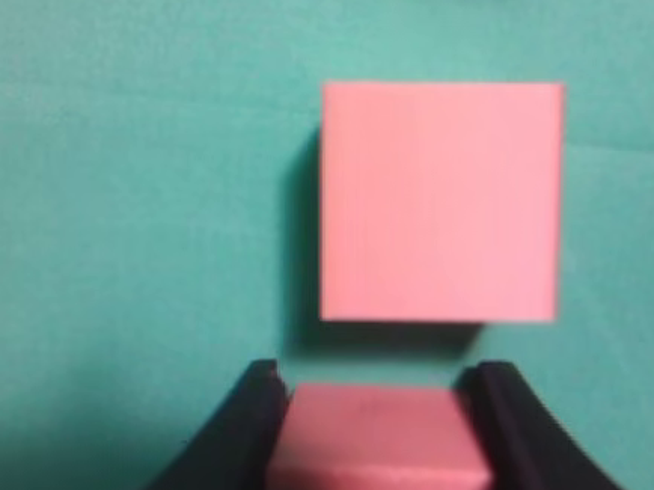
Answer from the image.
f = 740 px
Of pixel <64, 113> and the cube near <377, 483>, the one nearer the lens is the cube near <377, 483>.
Of pixel <556, 142> and pixel <92, 368>, the one nearer the lens is pixel <556, 142>.
The estimated depth of pixel <67, 38> from the camera is 12.0 cm.
Pixel <247, 222> lies at roughly 12.2 cm from the camera.
Looking through the camera, pixel <595, 359> is about 12.1 cm away.
From the cube near <377, 483> to pixel <92, 368> it is 5.8 cm.
The camera sees pixel <627, 450> at a depth of 12.3 cm.
The estimated distance from pixel <595, 359> to pixel <247, 222> is 6.2 cm.
